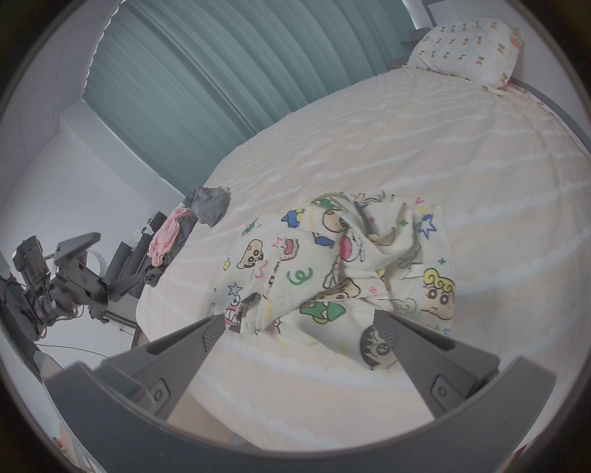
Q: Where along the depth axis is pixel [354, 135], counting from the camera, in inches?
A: About 13.0 in.
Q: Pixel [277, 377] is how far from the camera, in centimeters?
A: Around 14.5 cm.
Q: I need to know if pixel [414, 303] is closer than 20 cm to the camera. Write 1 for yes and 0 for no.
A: 1
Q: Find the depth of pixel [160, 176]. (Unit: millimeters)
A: Its depth is about 1841 mm.
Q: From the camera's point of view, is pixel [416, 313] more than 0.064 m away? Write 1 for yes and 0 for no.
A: 1
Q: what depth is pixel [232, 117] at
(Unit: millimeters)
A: About 1243 mm from the camera.
